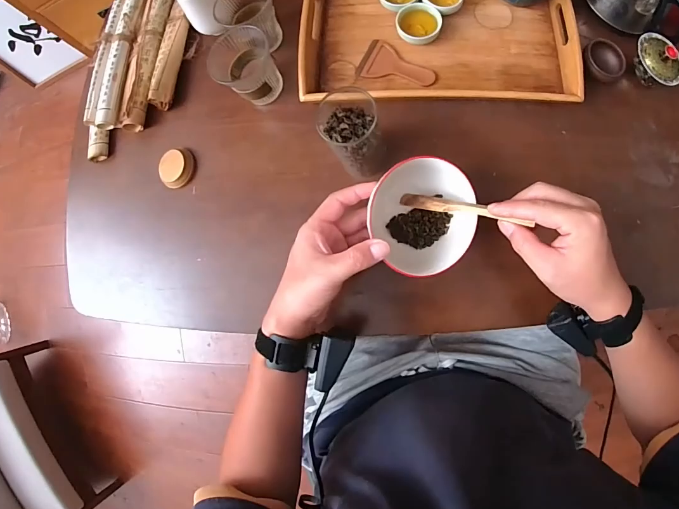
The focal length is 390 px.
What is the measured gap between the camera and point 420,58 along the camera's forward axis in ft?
1.483

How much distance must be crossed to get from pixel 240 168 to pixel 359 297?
23.6 cm

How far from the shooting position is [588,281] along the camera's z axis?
0.940 feet

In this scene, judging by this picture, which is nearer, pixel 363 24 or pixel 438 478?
pixel 438 478

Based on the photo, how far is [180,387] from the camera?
3.974 ft

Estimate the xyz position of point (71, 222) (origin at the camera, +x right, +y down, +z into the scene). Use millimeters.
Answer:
(-470, -45, 555)

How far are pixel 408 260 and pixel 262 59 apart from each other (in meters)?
0.290

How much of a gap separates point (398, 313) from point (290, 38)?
0.427m

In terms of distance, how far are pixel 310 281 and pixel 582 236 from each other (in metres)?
0.246

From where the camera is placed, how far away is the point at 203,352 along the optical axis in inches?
46.52

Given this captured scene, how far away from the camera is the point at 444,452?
1.017 ft

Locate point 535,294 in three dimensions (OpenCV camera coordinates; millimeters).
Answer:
(245, 54, 446)

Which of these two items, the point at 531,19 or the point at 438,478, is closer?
the point at 438,478

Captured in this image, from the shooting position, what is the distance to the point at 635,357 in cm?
29.1

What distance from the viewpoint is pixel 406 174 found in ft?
1.338

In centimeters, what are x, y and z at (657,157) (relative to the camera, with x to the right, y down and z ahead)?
(44.5, -13.8, 40.5)

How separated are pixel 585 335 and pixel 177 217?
0.534 meters

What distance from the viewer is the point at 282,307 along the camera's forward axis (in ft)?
1.244

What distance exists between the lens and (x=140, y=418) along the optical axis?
3.963 feet

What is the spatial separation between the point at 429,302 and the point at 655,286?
33.0cm
